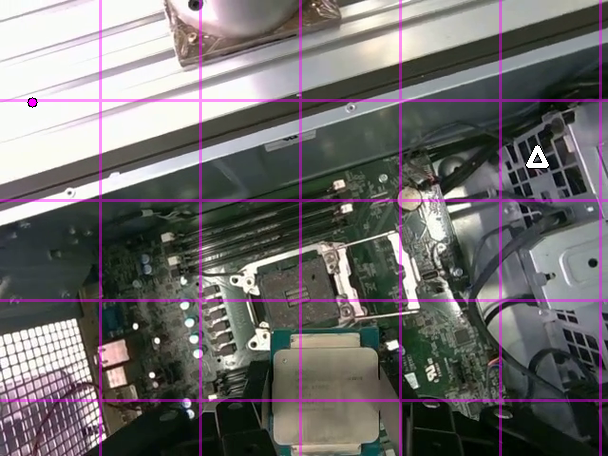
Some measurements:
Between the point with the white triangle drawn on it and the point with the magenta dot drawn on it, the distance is forty-five centimetres.
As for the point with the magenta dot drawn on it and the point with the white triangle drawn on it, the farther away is the point with the magenta dot drawn on it.
